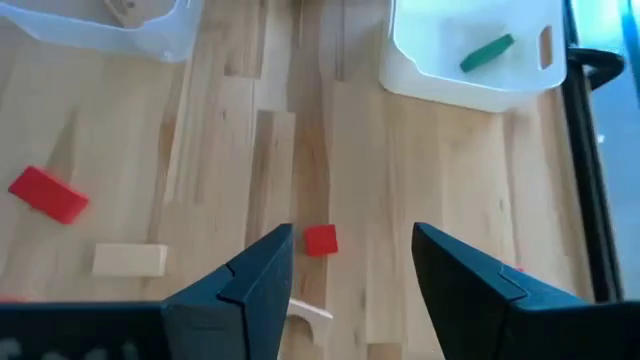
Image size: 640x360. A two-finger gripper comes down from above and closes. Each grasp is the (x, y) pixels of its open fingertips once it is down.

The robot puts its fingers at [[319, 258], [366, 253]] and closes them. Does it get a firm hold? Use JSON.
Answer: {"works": false, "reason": "finger_hits_object"}

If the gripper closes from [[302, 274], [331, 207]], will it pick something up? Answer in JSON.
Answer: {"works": true}

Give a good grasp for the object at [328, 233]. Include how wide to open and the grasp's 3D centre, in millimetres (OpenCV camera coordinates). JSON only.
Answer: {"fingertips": [[295, 245], [342, 237]], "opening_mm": 51, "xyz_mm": [-8, 65, 344]}

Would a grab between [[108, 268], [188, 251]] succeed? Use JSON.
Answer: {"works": false, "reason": "finger_hits_object"}

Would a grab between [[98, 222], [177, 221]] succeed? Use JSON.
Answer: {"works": false, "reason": "misses"}

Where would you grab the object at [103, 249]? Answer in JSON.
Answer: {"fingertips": [[130, 286], [137, 234]]}

